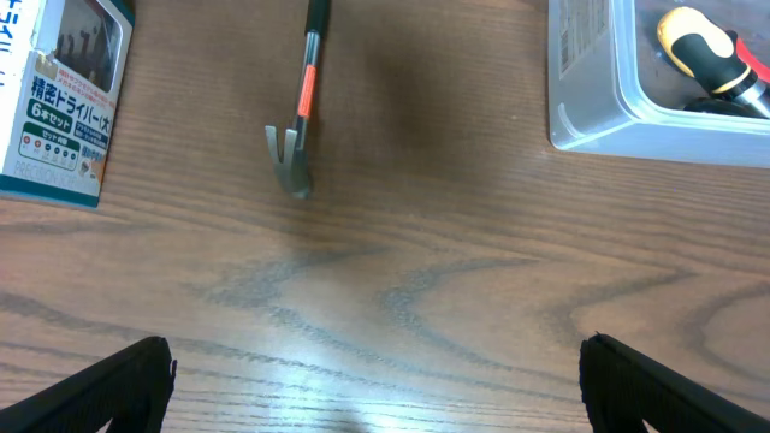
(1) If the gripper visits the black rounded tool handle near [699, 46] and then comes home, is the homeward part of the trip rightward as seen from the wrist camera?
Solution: No.
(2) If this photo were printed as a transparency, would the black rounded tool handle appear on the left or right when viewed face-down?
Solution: Left.
